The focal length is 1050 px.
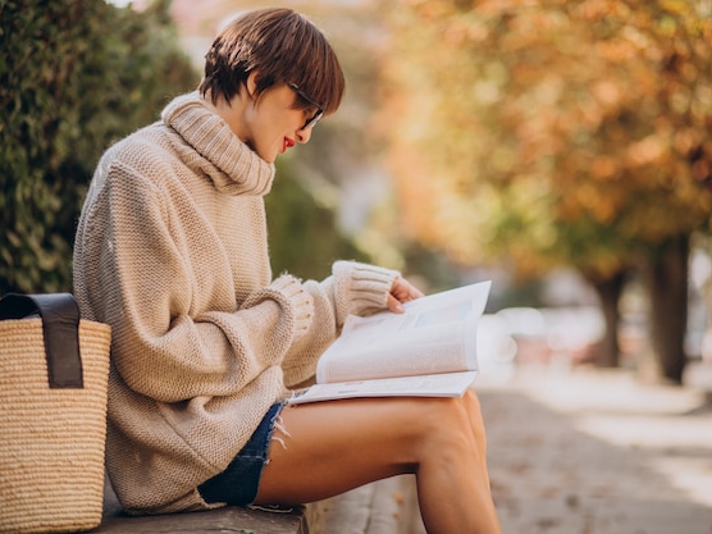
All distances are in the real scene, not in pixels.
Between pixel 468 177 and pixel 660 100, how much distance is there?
223 inches

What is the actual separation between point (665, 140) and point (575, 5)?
148 inches

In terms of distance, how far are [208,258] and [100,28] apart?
93.6 inches

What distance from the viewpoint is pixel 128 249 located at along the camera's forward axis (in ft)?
8.93

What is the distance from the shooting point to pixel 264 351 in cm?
299

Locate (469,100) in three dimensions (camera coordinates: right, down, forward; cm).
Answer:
(175, -257, 1625)

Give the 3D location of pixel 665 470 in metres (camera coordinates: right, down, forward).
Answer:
(2.48, 1.64, 8.45)

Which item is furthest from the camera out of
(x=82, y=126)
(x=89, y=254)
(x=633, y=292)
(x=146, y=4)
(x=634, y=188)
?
(x=633, y=292)

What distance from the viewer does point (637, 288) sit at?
147 feet

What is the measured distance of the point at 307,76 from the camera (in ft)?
9.92

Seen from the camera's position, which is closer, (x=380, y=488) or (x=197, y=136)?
(x=197, y=136)

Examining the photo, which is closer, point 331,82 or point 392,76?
point 331,82

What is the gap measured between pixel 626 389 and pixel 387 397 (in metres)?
16.7

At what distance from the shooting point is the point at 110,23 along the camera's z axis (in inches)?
201

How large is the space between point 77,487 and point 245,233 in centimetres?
99

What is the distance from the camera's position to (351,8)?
1107 inches

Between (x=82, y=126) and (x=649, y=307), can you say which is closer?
(x=82, y=126)

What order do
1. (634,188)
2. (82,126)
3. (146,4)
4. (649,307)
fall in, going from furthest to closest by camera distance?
(649,307)
(634,188)
(146,4)
(82,126)

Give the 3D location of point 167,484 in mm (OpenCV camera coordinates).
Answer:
(-512, 590, 2852)

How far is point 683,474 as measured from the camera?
8.20 m

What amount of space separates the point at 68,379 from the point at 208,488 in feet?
2.04

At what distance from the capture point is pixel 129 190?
2.77 m

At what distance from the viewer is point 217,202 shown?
308cm
